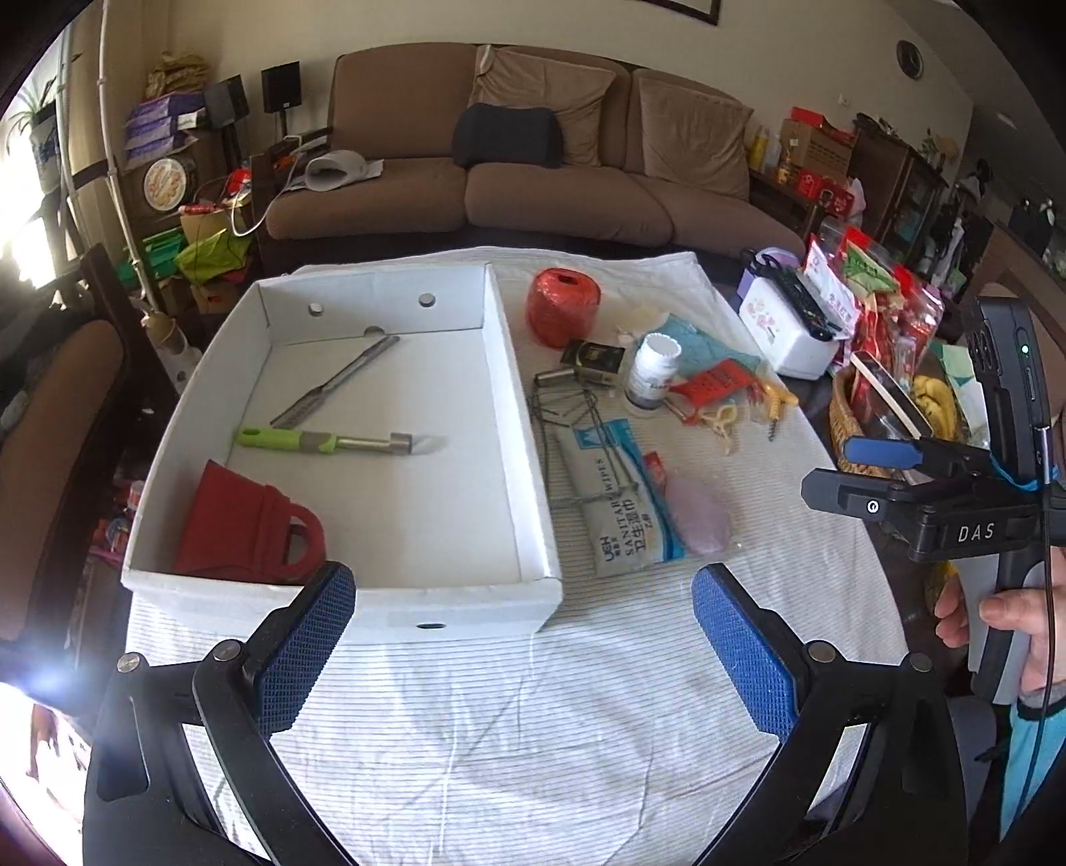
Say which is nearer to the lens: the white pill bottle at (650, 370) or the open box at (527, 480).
open box
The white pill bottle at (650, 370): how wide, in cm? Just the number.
4.8
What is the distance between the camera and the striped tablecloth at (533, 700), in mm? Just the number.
270
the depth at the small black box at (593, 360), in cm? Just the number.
48.3
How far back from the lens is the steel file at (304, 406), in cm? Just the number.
42.2
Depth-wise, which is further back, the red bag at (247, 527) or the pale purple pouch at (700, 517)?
pale purple pouch
